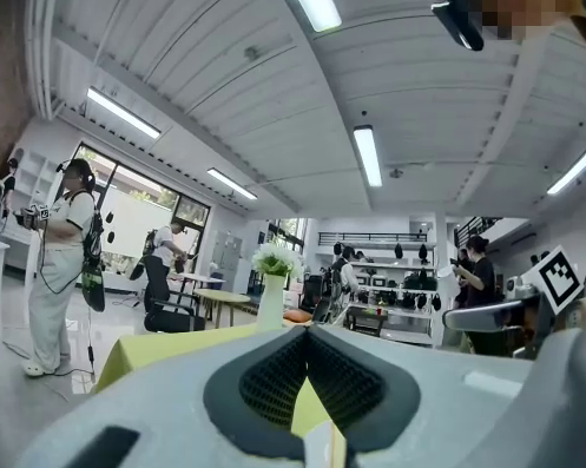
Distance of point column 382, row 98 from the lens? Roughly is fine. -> about 1.54 m
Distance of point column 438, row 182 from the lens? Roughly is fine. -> about 2.59 m
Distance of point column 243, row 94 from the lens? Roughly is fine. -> about 1.82 m
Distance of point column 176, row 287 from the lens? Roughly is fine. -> about 3.00 m
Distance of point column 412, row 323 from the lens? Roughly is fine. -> about 3.30 m
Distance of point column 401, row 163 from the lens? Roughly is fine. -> about 2.45 m
